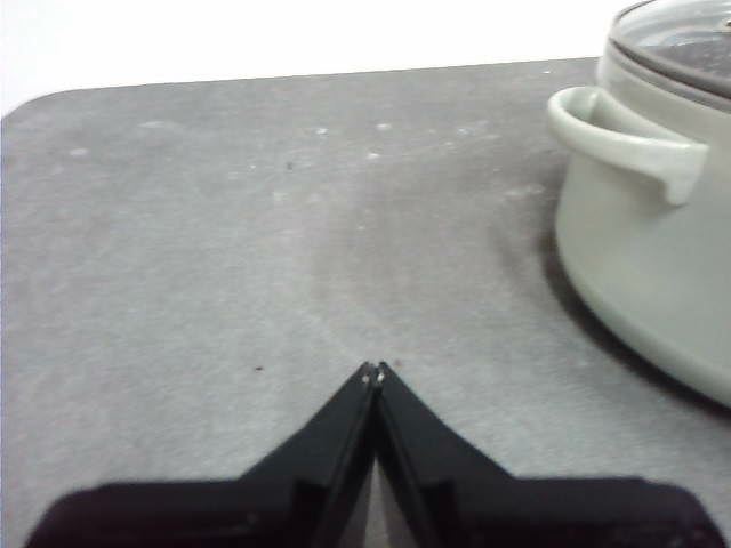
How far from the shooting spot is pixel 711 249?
196 mm

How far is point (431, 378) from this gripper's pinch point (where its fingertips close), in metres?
0.137

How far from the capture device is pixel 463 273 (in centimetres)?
33.3

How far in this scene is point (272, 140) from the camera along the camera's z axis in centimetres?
51.6

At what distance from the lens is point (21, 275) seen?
0.347m

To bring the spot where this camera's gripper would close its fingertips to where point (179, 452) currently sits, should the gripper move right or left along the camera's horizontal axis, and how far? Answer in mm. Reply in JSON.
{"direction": "left", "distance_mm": 87}

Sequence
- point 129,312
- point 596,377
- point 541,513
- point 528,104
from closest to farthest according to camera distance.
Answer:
point 541,513
point 596,377
point 129,312
point 528,104

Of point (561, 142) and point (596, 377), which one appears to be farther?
point (596, 377)

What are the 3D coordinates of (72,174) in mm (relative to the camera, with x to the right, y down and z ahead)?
(-271, -91, 469)

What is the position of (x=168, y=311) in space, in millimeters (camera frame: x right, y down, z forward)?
(-124, 22, 313)

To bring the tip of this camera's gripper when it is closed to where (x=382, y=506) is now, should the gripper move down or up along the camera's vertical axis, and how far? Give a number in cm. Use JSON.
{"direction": "down", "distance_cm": 6.7}

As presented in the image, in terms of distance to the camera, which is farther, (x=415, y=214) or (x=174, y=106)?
(x=174, y=106)

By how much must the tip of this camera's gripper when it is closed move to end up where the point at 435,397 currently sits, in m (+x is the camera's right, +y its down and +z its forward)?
(0.030, 0.034, 0.122)

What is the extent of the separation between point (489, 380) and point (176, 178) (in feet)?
1.088

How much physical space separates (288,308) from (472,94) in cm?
41.0

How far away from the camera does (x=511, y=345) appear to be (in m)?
0.281

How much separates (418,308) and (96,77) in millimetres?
597

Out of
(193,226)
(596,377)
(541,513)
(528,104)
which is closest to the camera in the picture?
(541,513)

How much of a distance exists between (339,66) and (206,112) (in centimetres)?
20.0

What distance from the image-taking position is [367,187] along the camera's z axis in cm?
43.2

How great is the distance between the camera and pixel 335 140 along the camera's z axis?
511mm

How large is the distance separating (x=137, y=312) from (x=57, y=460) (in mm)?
100

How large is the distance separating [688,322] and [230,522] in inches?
8.56

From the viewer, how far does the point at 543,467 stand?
223 millimetres

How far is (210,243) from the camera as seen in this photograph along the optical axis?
1.217ft

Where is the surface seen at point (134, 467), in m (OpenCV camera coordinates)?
(-0.105, 0.085, 0.229)

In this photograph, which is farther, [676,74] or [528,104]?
[528,104]
